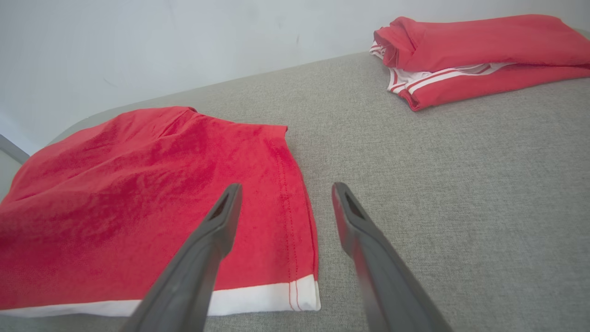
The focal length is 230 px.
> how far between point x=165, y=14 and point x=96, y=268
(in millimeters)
I get 516 millimeters.
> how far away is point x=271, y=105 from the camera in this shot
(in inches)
10.9 inches or so.
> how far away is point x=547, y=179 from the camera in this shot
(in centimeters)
I'd say 14.0 centimeters.
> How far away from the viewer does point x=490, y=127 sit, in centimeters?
About 17.7 centimeters.
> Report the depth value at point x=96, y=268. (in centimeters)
18.3 centimeters, roughly.
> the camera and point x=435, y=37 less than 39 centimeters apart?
yes
